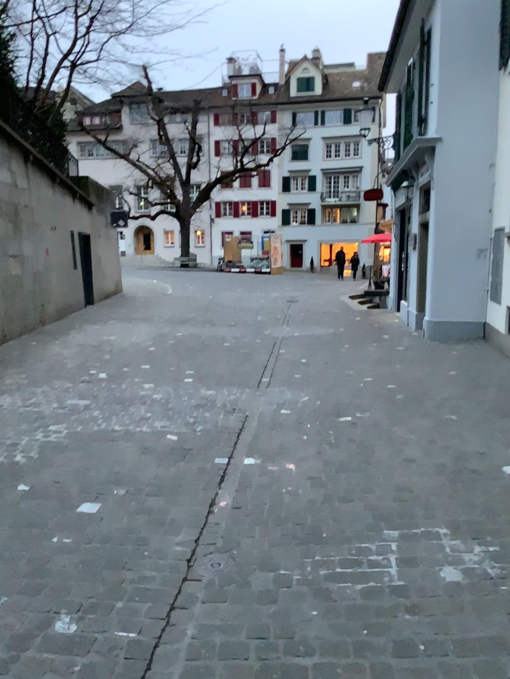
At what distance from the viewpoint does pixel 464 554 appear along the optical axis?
237 centimetres

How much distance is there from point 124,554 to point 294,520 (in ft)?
2.78

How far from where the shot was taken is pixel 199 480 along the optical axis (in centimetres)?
336

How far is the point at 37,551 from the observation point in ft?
8.26

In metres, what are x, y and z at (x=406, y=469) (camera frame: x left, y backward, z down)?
(-0.92, -3.34, 0.83)

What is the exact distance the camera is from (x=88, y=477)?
3.36 m

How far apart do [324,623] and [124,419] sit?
282cm

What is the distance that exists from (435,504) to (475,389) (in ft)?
7.46

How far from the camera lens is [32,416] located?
4.55 meters

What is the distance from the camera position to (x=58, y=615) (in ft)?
6.83

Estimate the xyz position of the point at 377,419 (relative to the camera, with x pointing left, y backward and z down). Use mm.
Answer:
(-962, -4336, 680)

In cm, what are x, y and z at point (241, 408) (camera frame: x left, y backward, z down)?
(11, -480, 66)

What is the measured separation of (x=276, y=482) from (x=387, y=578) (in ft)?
3.70

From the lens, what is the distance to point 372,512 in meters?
2.82

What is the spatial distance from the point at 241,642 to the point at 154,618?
0.36m

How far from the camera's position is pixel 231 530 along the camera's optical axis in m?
2.74

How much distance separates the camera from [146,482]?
10.8ft
